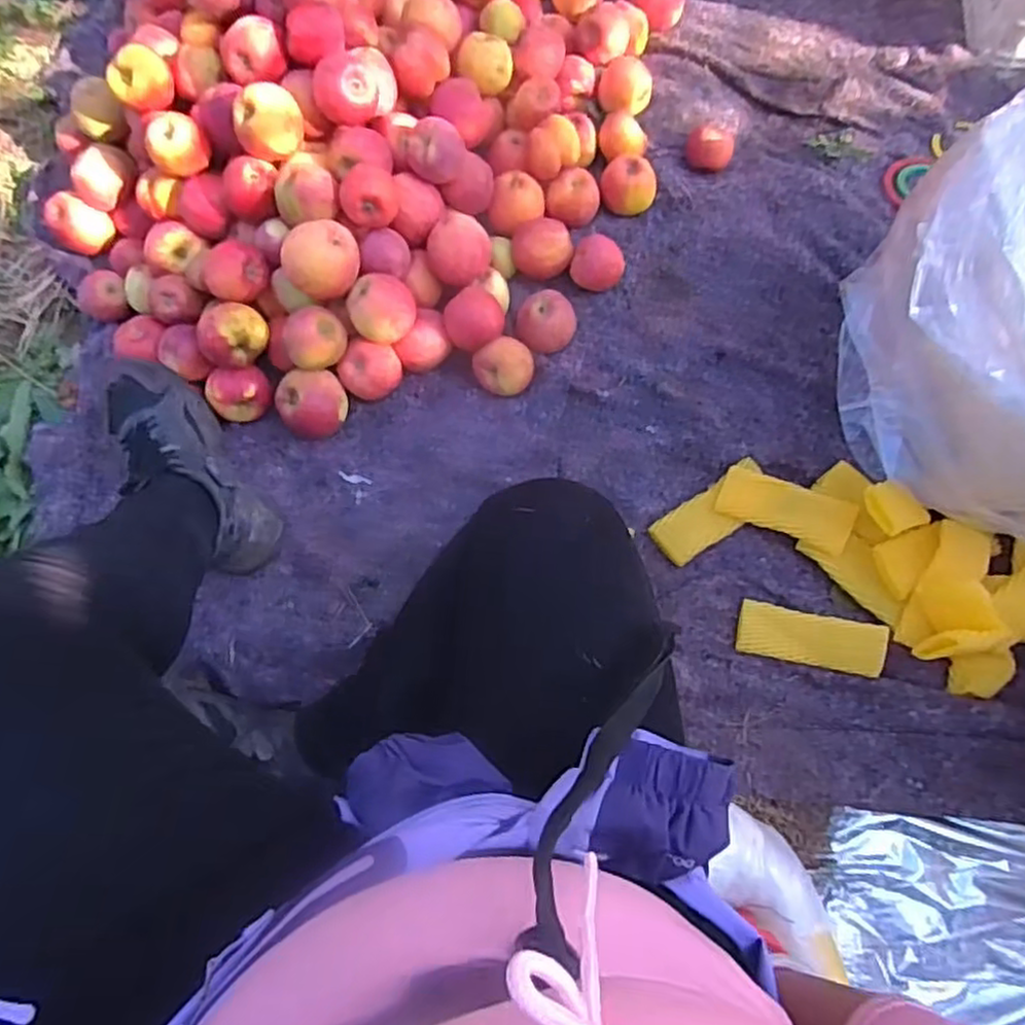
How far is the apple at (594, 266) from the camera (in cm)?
96.7
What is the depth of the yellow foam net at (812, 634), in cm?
81.0
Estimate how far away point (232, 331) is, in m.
0.85
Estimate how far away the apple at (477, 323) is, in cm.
89.0
